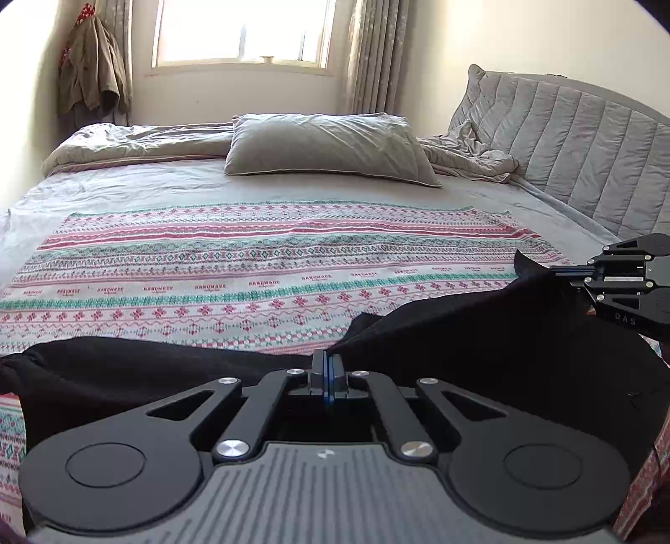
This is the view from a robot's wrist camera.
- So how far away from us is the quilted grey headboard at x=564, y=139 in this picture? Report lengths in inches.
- 35.0in
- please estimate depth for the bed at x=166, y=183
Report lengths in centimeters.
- 63.7cm
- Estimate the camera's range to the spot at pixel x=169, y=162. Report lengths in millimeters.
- 808mm
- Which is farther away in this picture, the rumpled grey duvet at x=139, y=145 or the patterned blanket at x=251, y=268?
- The rumpled grey duvet
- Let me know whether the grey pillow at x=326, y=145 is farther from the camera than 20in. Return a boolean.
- True
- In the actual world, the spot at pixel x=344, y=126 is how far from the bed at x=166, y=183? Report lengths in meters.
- 0.515m
